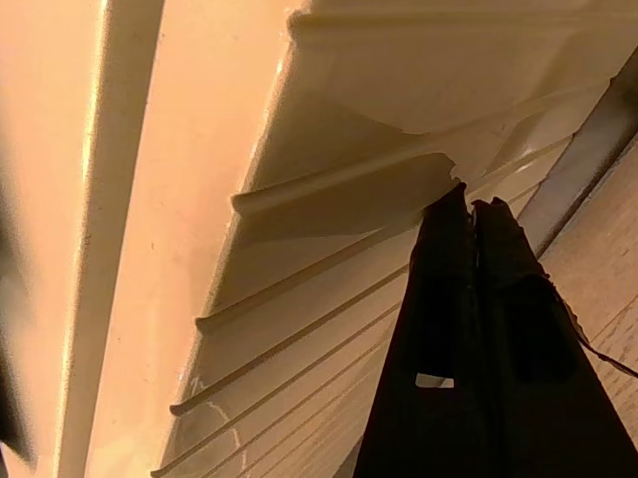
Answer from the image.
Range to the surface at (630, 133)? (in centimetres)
39.9 centimetres
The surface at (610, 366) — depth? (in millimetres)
472 millimetres
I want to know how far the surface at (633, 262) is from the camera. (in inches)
16.9 inches
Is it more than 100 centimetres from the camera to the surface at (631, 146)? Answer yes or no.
no
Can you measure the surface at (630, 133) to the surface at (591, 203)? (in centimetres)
6.5 centimetres
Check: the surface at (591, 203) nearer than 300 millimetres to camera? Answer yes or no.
no
